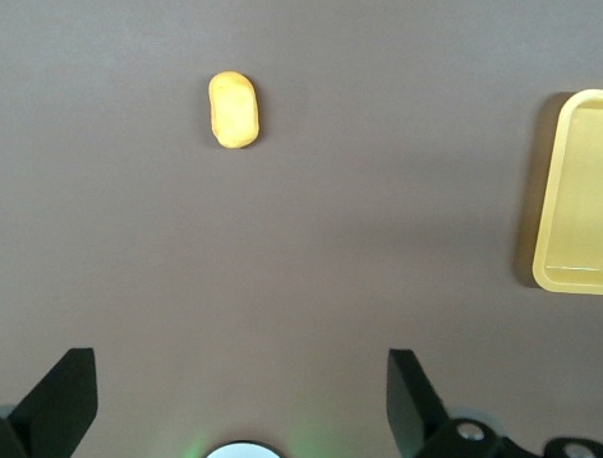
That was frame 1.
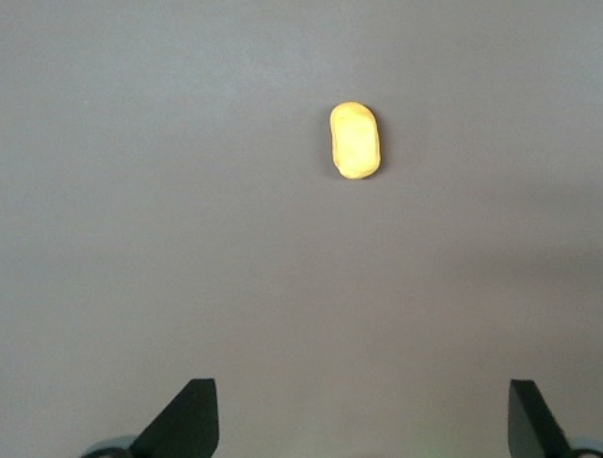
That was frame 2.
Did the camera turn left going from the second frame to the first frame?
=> no
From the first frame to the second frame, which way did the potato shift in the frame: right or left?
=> right
